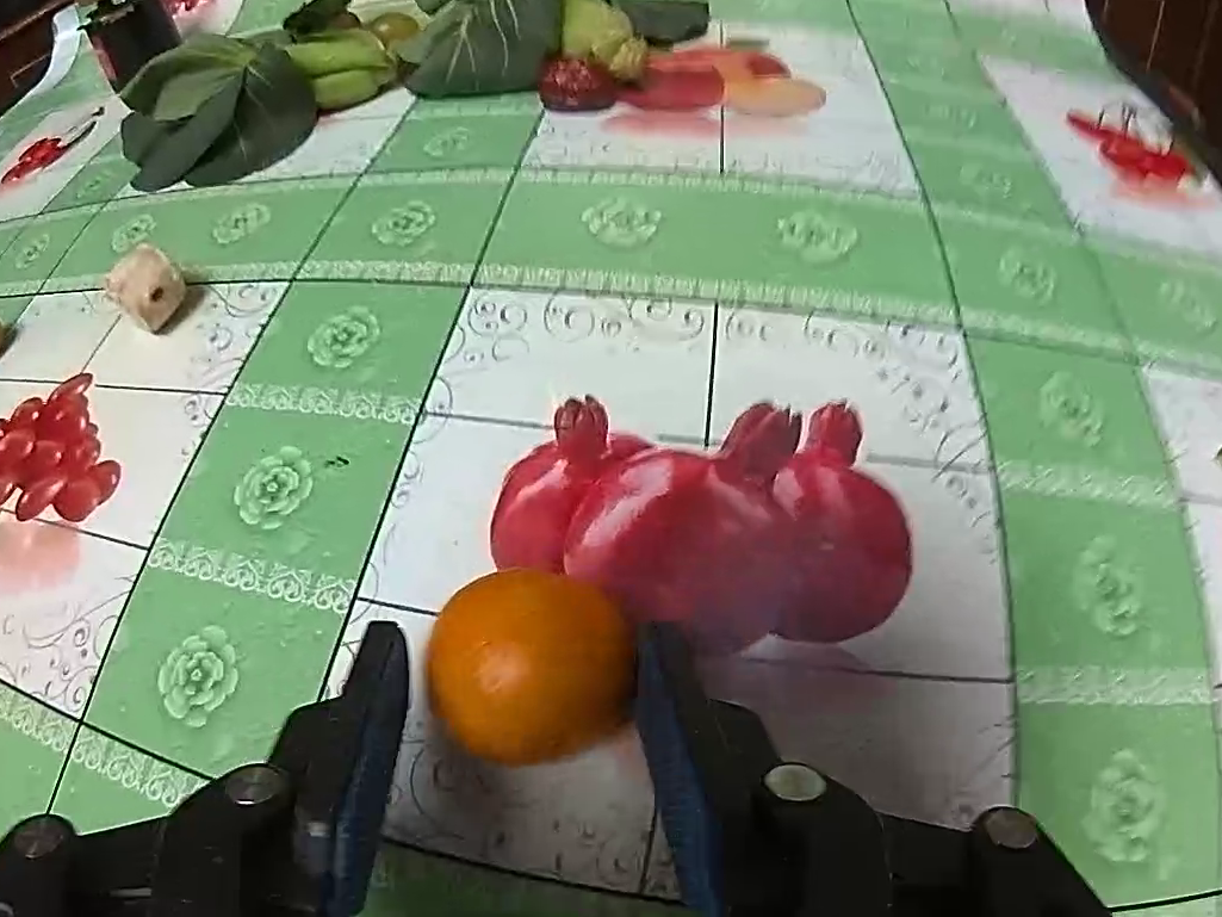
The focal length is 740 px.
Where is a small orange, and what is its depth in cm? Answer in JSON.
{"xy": [533, 668], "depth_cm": 10.6}
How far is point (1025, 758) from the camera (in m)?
0.10
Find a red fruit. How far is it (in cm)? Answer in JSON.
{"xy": [577, 84], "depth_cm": 24.7}
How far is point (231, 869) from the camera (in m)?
0.06
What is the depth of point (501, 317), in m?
0.19
